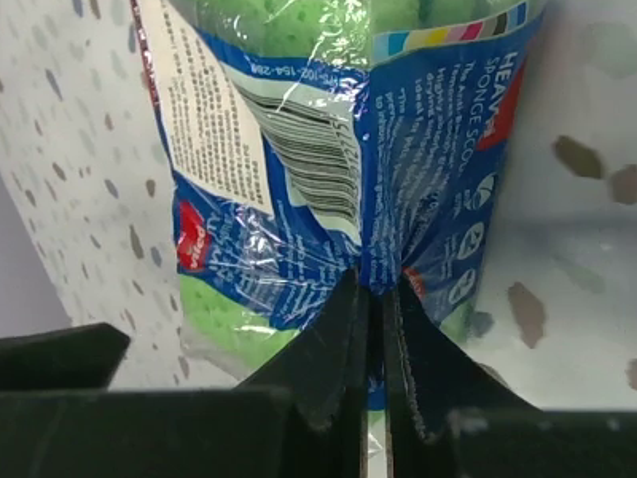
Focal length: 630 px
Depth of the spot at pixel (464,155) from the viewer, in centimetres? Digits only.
12.8

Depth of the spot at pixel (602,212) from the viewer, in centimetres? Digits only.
14.1

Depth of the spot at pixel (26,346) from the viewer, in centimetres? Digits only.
24.1

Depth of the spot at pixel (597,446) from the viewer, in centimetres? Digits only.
3.1

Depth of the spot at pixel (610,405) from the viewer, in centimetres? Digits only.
3.2

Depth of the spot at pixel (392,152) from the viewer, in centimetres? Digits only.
11.0

